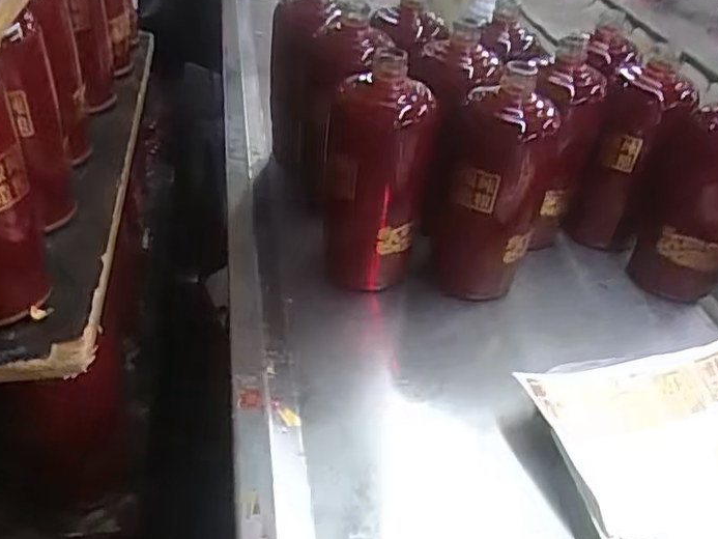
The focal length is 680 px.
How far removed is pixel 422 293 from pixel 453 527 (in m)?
0.22

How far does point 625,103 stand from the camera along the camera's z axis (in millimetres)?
610

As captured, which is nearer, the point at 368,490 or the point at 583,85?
the point at 368,490

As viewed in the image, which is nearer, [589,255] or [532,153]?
[532,153]

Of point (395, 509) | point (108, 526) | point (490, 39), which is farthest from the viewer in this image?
point (490, 39)

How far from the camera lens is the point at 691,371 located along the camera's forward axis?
499 millimetres

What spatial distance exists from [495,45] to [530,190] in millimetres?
182

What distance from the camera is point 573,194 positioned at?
0.69 metres

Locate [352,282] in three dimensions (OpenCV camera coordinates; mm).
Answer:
(-5, 11, 564)

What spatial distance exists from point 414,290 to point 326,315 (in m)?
0.09

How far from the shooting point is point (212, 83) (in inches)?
68.72

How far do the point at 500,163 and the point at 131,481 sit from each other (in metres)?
0.41

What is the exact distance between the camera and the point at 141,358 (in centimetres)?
70.6

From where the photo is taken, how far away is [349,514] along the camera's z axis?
40.3cm

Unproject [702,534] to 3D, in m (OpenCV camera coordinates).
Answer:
(0.213, 0.164, 0.416)

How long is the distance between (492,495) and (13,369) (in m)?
0.31

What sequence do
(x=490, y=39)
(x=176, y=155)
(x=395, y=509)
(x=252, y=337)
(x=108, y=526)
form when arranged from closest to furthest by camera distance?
1. (x=395, y=509)
2. (x=252, y=337)
3. (x=108, y=526)
4. (x=490, y=39)
5. (x=176, y=155)

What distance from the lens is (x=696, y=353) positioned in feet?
1.66

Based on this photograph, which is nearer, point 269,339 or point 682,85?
point 269,339

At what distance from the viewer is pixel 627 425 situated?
0.47m

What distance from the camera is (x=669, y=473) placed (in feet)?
1.45

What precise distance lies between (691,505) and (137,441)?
44.2 cm

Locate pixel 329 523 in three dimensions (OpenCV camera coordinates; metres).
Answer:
(-0.017, 0.149, 0.398)
